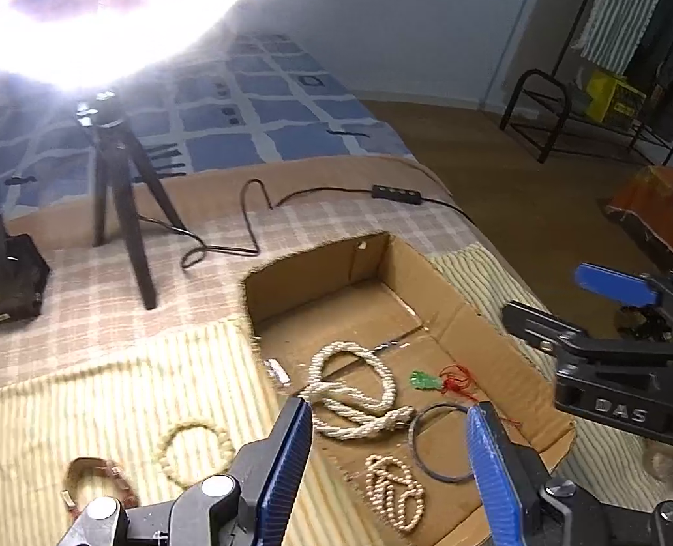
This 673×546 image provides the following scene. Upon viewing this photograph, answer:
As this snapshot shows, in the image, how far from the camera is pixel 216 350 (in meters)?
0.335

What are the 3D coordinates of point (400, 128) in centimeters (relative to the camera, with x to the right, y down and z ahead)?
(24.7, -59.7, 156.6)

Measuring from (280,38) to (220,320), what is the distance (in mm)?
1230

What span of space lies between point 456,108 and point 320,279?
1.865 metres

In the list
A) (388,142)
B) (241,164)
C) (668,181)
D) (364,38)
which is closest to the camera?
(241,164)

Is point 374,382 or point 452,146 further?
point 452,146

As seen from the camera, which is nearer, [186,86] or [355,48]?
[186,86]

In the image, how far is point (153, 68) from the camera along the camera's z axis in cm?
88.3

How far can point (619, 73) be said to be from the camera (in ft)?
4.885

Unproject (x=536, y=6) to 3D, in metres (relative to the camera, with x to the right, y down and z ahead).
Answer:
(0.953, -1.403, 1.539)

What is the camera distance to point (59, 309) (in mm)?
338

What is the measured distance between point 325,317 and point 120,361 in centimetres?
19.1

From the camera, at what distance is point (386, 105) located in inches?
68.29

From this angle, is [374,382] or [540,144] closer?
[374,382]

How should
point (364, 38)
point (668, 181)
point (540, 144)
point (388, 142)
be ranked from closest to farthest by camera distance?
point (388, 142) → point (668, 181) → point (364, 38) → point (540, 144)

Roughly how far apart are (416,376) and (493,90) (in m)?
2.038

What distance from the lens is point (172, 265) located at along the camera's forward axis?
0.403 metres

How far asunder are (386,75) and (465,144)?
50.2 centimetres

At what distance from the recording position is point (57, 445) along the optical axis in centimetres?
24.4

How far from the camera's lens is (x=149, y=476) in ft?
0.814

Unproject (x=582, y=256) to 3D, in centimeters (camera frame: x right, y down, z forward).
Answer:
(80.5, -7.0, 115.0)

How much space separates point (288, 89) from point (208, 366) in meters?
0.740

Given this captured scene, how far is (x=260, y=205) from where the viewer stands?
1.614 ft
